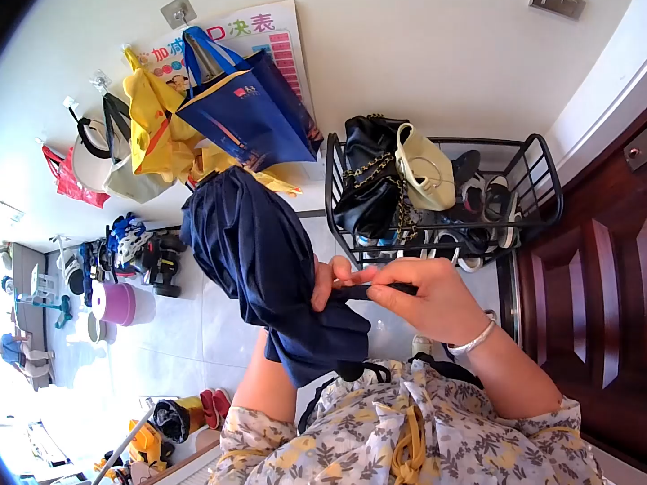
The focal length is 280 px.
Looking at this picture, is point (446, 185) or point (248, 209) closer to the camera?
point (248, 209)

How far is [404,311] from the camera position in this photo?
0.240 m

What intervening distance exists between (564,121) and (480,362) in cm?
76.3

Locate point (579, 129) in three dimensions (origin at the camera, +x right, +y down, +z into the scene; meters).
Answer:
(0.640, -0.317, 0.433)

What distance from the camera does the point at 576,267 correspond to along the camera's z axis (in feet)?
2.111

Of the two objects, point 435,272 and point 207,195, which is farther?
point 435,272

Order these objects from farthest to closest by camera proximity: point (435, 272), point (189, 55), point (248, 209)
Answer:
point (189, 55), point (435, 272), point (248, 209)

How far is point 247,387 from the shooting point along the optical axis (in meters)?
0.303

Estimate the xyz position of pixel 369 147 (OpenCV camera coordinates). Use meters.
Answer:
(0.103, -0.225, 0.617)

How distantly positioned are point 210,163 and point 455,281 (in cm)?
82.1

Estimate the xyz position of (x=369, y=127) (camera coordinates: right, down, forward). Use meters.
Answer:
(0.101, -0.277, 0.615)

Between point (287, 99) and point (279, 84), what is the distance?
0.048 m

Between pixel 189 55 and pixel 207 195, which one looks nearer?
pixel 207 195

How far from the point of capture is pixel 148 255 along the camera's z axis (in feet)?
4.550

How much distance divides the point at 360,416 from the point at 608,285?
798mm

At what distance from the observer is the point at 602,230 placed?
1.626 ft

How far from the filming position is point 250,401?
29.4 cm

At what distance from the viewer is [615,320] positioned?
41.5 cm

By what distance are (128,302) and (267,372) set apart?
199.1cm

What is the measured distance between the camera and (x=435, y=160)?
2.075 feet

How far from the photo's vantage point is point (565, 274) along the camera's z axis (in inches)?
28.06

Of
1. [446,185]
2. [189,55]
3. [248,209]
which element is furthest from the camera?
[446,185]

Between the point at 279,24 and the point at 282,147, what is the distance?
15.07 inches
